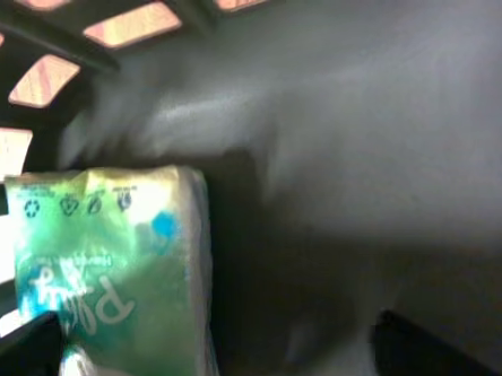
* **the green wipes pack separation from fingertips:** 4 centimeters.
